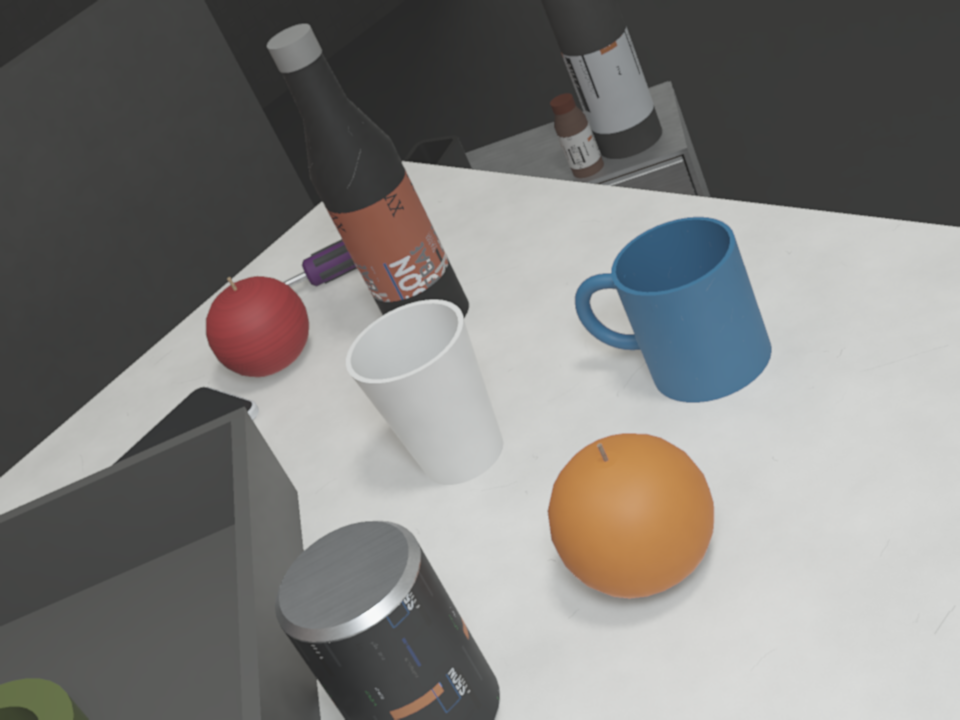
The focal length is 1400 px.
1. Tell me whether the can seen at <383, 629> is closer to the camera than the bottle seen at <364, 185>. Yes or no?
yes
2. By how much does the camera's distance to the spot at <613, 313> exceed its distance to the cup seen at <432, 394>, in inches?
5.0
3. Camera distance of the mug seen at <691, 321>, in inches?
30.8
4. Distance from the mug seen at <691, 321> to the bottle seen at <364, 185>, in inches?
9.8
5. Can you see whether the spot at <15, 52> or the spot at <229, 569> is farther from the camera?
spot at <15, 52>
